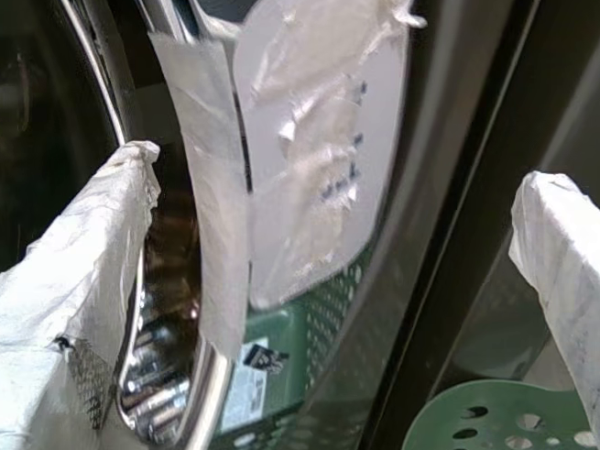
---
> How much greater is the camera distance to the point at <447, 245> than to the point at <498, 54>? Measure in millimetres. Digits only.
80
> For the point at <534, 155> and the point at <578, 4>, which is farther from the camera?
point at <534, 155>
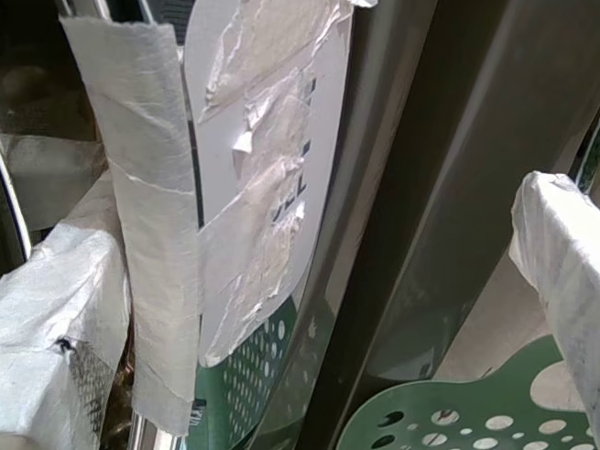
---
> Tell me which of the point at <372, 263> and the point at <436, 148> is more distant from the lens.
point at <372, 263>
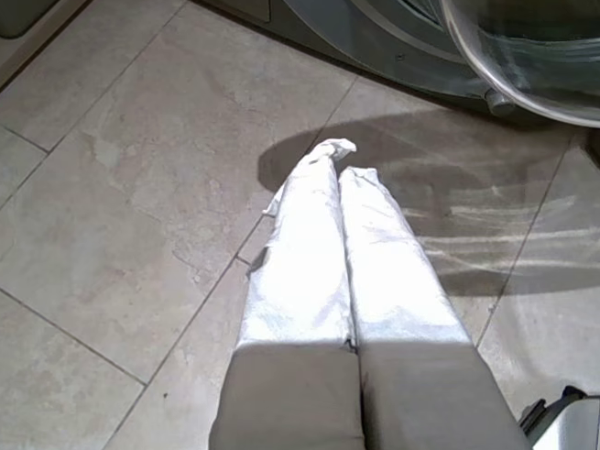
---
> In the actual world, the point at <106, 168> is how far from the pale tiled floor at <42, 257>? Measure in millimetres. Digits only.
158
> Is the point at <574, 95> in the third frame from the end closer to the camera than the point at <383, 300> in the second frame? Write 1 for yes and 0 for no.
1
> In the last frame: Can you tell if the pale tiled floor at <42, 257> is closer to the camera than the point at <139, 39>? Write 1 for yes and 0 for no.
1
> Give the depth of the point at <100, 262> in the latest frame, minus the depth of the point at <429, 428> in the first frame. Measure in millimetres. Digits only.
380
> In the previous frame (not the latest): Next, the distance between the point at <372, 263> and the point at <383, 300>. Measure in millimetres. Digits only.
24
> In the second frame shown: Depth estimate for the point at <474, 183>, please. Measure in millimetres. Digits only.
259
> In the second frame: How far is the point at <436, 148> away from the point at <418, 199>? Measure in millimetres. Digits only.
27
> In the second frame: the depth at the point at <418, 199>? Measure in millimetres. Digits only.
256
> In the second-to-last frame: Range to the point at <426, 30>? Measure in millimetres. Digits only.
203
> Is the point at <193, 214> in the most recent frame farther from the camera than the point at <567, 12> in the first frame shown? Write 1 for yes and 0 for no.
1
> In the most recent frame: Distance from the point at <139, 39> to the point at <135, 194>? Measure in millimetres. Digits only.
292
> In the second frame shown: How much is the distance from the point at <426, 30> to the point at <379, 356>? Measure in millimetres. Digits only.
194
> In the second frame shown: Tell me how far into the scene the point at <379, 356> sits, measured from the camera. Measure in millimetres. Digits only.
338
